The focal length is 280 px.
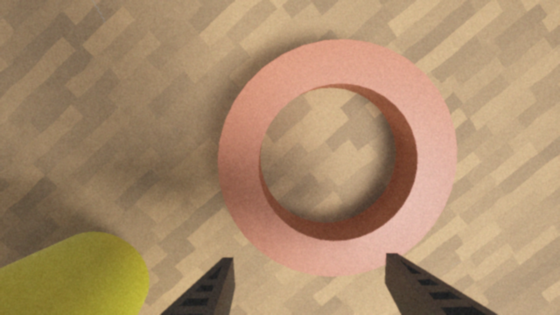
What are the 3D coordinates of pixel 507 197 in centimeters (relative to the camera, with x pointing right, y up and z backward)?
(13.2, -2.3, -16.4)

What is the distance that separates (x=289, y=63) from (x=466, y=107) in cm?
10.4

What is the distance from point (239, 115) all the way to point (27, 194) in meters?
0.13

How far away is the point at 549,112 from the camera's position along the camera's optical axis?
15.7 cm

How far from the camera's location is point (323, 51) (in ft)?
0.41

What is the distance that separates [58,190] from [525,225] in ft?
0.88

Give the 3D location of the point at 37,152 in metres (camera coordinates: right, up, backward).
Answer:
(-0.131, 0.003, -0.152)

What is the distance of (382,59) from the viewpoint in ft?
0.41

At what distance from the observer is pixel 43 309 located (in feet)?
0.32

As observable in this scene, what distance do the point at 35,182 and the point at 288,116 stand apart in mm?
143

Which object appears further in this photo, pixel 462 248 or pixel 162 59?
pixel 462 248

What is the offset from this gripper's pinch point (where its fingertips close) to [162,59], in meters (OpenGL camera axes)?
(-0.073, 0.096, -0.033)

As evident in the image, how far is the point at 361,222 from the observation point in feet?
0.50

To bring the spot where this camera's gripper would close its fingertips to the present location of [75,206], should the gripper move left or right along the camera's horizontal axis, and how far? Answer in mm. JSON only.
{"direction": "left", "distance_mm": 126}

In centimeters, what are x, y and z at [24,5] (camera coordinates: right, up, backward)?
(-12.8, 7.6, -14.0)

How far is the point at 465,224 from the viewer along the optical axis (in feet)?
0.55

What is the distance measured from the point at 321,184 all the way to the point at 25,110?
0.534ft

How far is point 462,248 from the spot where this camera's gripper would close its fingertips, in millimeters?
112

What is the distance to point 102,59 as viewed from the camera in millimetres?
146

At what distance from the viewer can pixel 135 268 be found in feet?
0.50

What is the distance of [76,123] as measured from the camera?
15.0 centimetres

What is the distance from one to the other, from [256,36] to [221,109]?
0.138ft
